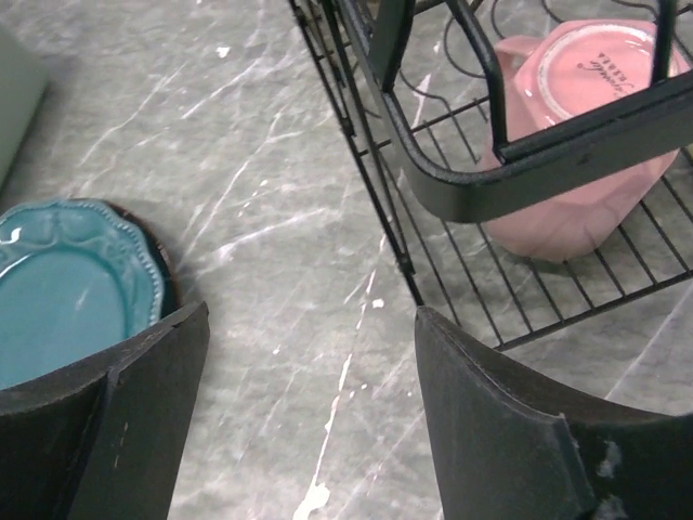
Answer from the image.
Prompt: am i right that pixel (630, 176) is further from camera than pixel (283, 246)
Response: No

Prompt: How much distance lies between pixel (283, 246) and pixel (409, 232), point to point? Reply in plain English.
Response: 9.1 cm or so.

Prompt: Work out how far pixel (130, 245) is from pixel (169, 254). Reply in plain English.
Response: About 4.6 cm.

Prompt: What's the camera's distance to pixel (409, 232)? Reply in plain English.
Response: Maybe 32.2 cm.

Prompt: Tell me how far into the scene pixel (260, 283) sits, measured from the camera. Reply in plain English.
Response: The camera is 33.4 cm from pixel (260, 283).

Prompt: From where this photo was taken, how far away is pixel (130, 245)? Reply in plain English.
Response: That's 31.1 cm.

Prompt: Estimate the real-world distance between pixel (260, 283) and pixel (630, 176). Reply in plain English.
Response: That's roughly 23.2 cm.

